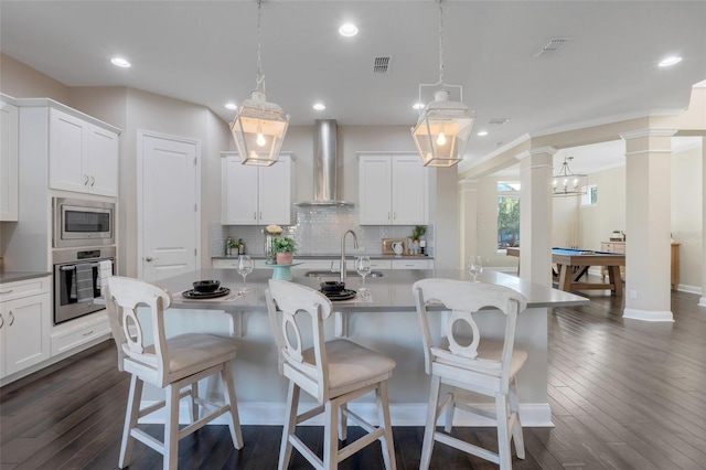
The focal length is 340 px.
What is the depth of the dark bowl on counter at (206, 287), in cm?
193.9
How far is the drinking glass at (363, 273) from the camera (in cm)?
208.8
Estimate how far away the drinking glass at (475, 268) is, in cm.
223.2
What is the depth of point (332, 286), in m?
1.955
